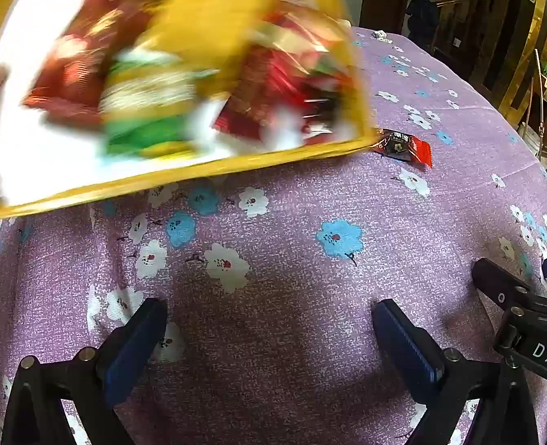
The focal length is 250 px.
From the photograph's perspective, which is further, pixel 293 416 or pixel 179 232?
pixel 179 232

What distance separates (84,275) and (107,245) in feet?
0.077

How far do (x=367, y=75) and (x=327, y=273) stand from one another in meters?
0.276

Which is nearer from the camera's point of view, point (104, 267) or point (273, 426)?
point (273, 426)

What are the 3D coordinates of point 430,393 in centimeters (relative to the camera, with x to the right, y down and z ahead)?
(4.9, 5.2, 5.2)

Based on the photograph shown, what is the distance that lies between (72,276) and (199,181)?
3.98 inches

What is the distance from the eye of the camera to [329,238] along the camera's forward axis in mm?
131

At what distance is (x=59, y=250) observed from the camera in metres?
0.120

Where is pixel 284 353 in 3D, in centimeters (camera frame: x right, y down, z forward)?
(0.5, 5.6, 9.7)

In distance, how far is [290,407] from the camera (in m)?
0.082

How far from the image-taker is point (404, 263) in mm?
122

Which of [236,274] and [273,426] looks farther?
[236,274]

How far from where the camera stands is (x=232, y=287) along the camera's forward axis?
0.373 feet

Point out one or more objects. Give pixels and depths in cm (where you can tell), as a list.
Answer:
- red packet (406, 147): 16.5 cm
- gold-rimmed tray (201, 169)
- purple flowered tablecloth (294, 273): 11.9 cm

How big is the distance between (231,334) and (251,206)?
0.071 metres

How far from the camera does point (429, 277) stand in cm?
11.7

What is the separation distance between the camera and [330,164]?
163 mm

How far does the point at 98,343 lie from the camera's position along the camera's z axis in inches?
3.53
